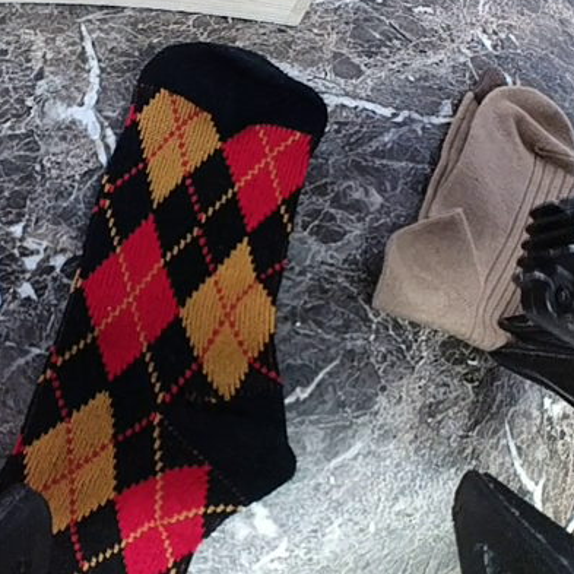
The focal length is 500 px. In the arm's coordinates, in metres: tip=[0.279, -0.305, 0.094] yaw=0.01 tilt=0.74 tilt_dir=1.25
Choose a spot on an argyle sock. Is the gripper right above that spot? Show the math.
Argyle sock: pixel (155, 430)
Where the gripper would land: (196, 467)
Error right in the picture ≈ -0.013 m
Error up in the picture ≈ 0.012 m
Picture right, in the arm's axes = (cos(yaw), sin(yaw)) = (cos(0.01), sin(0.01)) = (1.000, 0.010)
Picture up, in the arm's axes = (-sin(yaw), cos(yaw)) = (-0.010, 1.000)
Move = error right × picture right + error up × picture up = -0.013 × (1.000, 0.010) + 0.012 × (-0.010, 1.000) = (-0.013, 0.012) m
Target = tip + move = (0.279, -0.305) + (-0.013, 0.012) = (0.266, -0.293) m
Distance to move = √((-0.013)² + 0.012²) = 0.018 m
Lined up (within 0.02 m)? 0.018 < 0.02, so yes
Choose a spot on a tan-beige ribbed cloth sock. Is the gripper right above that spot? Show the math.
Tan-beige ribbed cloth sock: pixel (509, 159)
Where the gripper would land: (196, 467)
Error right in the picture ≈ 0.158 m
Error up in the picture ≈ 0.131 m
Picture right, in the arm's axes = (cos(yaw), sin(yaw)) = (cos(0.01), sin(0.01)) = (1.000, 0.010)
Picture up, in the arm's axes = (-sin(yaw), cos(yaw)) = (-0.010, 1.000)
Move = error right × picture right + error up × picture up = 0.158 × (1.000, 0.010) + 0.131 × (-0.010, 1.000) = (0.157, 0.133) m
Target = tip + move = (0.279, -0.305) + (0.157, 0.133) = (0.436, -0.172) m
Distance to move = √(0.157² + 0.133²) = 0.206 m
Lined up (within 0.02 m)? 0.206 ≥ 0.02, so no
